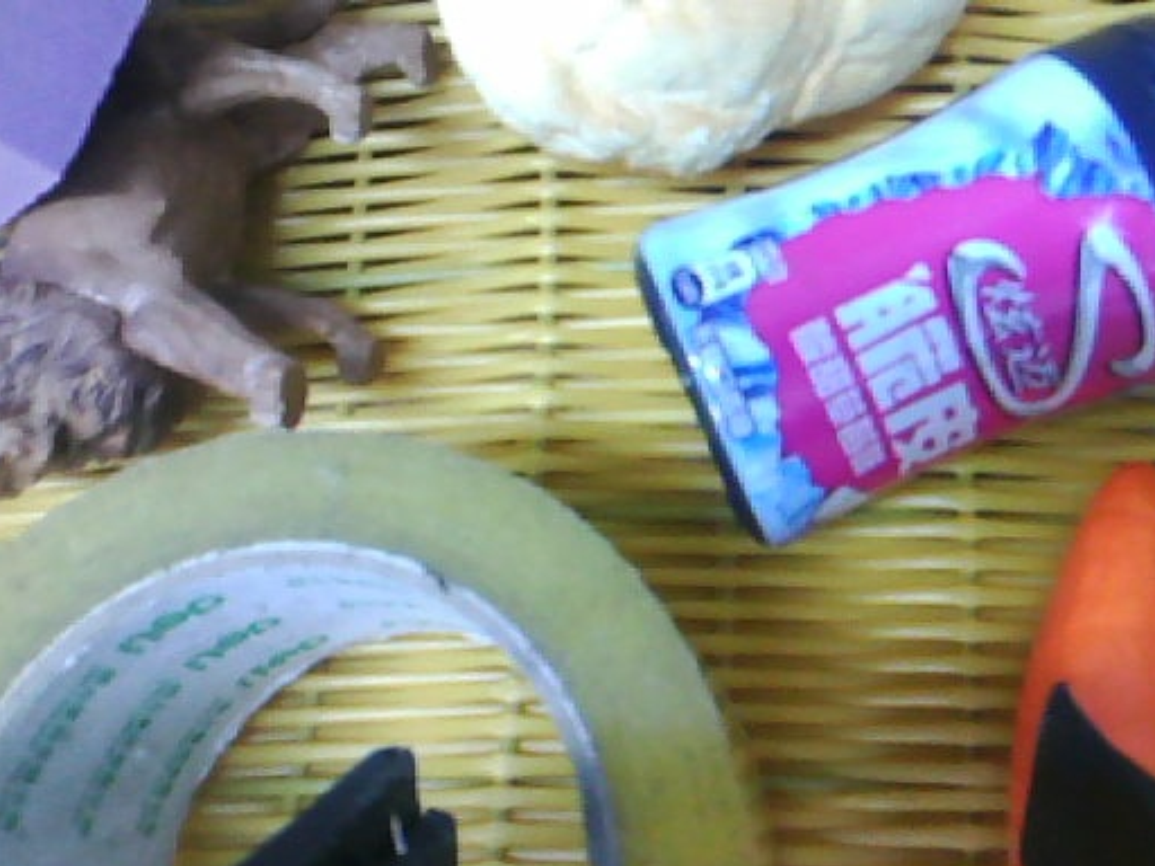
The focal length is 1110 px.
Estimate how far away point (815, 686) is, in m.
0.177
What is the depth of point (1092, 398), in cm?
15.7
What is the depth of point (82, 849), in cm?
14.8
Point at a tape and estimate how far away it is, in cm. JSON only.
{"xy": [662, 679], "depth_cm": 12.8}
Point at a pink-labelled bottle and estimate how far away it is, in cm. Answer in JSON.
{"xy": [966, 292], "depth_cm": 14.3}
